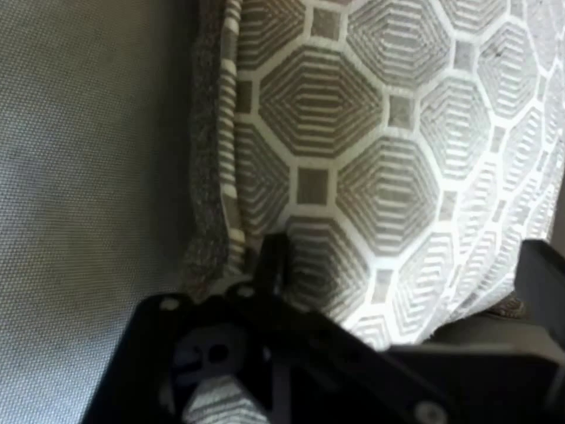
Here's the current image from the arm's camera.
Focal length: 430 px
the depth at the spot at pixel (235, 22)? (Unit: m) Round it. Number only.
0.16
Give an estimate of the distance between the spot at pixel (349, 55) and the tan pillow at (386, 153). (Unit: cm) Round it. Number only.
4
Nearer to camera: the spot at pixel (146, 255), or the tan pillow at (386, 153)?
tan pillow at (386, 153)
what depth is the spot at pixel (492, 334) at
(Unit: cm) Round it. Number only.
42
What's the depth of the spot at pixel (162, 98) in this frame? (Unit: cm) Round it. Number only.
24
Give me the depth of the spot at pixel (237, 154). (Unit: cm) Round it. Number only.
16
